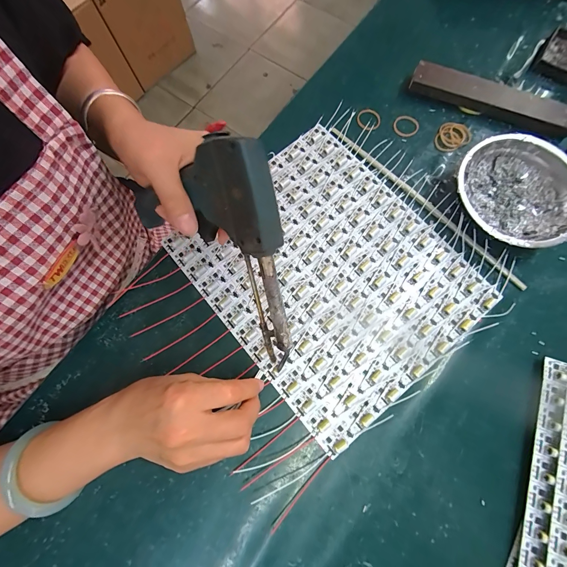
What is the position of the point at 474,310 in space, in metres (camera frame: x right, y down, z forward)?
(0.199, 0.028, 0.297)

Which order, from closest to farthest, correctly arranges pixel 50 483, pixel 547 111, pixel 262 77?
1. pixel 50 483
2. pixel 547 111
3. pixel 262 77

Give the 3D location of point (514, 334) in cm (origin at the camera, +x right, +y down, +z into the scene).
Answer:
(23.6, 5.2, 29.1)

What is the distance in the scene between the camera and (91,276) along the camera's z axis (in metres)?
0.275

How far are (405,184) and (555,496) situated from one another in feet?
1.052

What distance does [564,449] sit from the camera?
24.7cm

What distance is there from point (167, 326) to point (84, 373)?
0.308 ft

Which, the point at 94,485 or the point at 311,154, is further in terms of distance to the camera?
the point at 311,154

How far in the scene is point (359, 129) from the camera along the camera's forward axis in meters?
0.361

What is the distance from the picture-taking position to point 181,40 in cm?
116.8

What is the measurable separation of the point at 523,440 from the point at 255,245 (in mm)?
300

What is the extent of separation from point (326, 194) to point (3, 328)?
1.025 feet

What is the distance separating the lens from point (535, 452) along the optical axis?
256 mm

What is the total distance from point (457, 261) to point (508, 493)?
21.9cm

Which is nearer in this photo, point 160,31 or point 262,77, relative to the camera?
point 160,31

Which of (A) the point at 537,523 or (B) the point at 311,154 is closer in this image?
(A) the point at 537,523

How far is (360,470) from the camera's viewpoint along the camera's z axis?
0.268 metres

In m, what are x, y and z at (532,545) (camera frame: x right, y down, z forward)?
(0.208, 0.219, 0.237)

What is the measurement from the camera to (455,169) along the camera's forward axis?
0.344m

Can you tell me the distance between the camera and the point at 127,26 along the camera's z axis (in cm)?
111.2

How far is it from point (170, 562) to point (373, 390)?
0.238 m

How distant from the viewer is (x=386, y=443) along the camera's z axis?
0.270 metres

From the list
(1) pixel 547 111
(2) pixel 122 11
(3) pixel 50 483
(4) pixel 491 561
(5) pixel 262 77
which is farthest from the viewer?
(5) pixel 262 77
